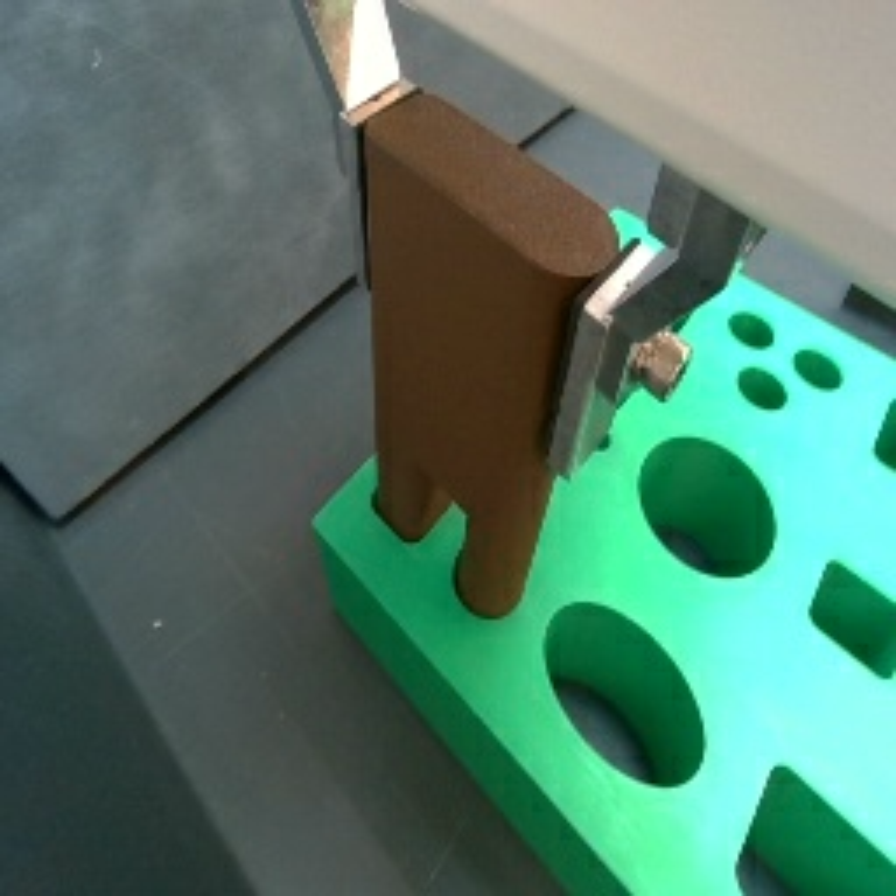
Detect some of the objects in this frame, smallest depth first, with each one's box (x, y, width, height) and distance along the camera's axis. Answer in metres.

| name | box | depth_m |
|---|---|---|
| dark gray flat panel | [0, 476, 248, 420] | 0.156 |
| green block with holes | [315, 276, 581, 620] | 0.181 |
| dark gray flat panel | [60, 294, 496, 602] | 0.265 |
| dark gray flat panel | [0, 0, 560, 518] | 0.304 |

